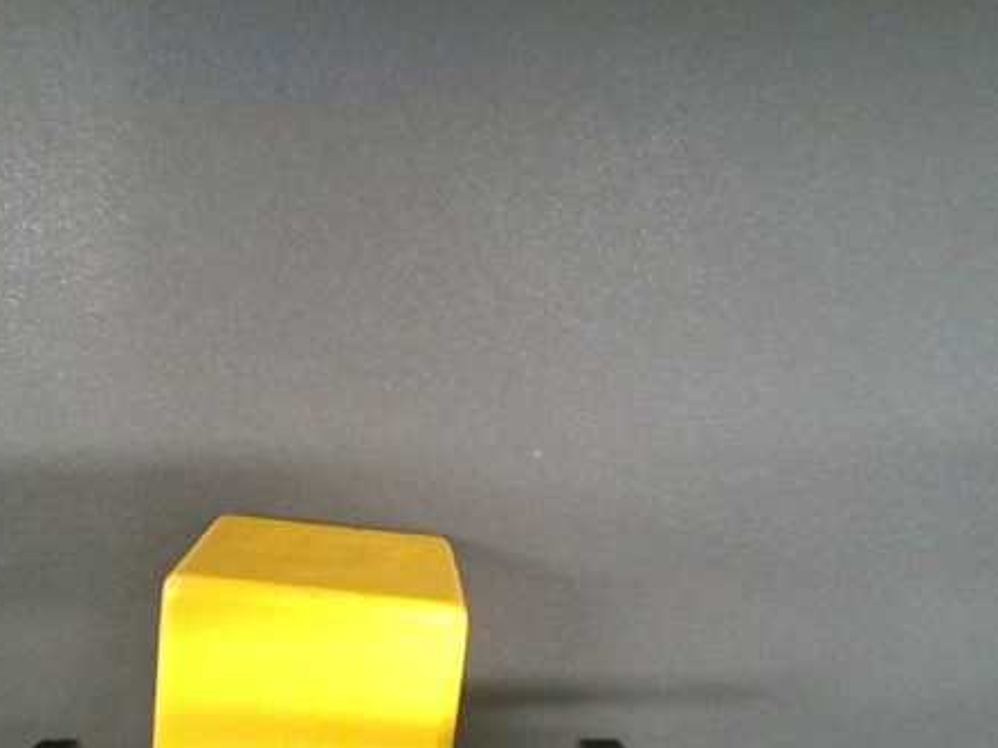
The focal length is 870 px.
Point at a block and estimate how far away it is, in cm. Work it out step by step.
Position in the image: (311, 641)
Edge pixels: (158, 682), (455, 712)
Size in the image = sqrt((455 - 158)^2 + (712 - 682)^2) = 299 px
Physical size: about 4.7 cm
Distance from the camera = focal length * physical size / size in the image = 870 * 4.7 / 299 = 13.7 cm
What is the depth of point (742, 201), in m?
0.179
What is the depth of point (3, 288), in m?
0.182
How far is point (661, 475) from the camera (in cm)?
18.7
